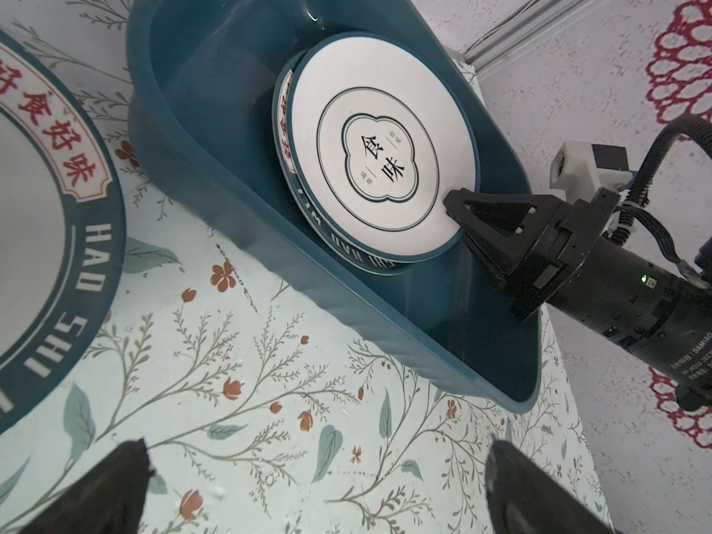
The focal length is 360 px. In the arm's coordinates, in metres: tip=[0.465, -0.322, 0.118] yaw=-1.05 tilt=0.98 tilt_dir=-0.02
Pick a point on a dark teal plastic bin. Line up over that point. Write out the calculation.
Dark teal plastic bin: at (244, 1)
Going straight down, the gripper lands at: (171, 429)
Gap right in the image: about 0.015 m
Gap up in the image: about 0.267 m
Image right, in the arm's axes = (cos(yaw), sin(yaw)) = (cos(-1.05), sin(-1.05)) = (0.498, -0.867)
Image up, in the arm's axes = (-sin(yaw), cos(yaw)) = (0.867, 0.498)
Move = gap right * image right + gap up * image up = 0.015 * (0.498, -0.867) + 0.267 * (0.867, 0.498) = (0.239, 0.120) m
New position = tip + move = (0.465, -0.322) + (0.239, 0.120) = (0.704, -0.202) m
Length of the move = sqrt(0.239^2 + 0.120^2) = 0.267 m
Lined up already (within 0.02 m)? 0.267 >= 0.02, so no
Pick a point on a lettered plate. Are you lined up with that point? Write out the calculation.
Lettered plate: at (358, 257)
Going straight down, the gripper lands at: (171, 429)
Gap right in the image: about 0.114 m
Gap up in the image: about 0.102 m
Image right, in the arm's axes = (cos(yaw), sin(yaw)) = (cos(-1.05), sin(-1.05)) = (0.498, -0.867)
Image up, in the arm's axes = (-sin(yaw), cos(yaw)) = (0.867, 0.498)
Move = gap right * image right + gap up * image up = 0.114 * (0.498, -0.867) + 0.102 * (0.867, 0.498) = (0.145, -0.048) m
New position = tip + move = (0.465, -0.322) + (0.145, -0.048) = (0.610, -0.370) m
Length of the move = sqrt(0.145^2 + (-0.048)^2) = 0.153 m
Lined up (within 0.02 m)? 0.153 >= 0.02, so no
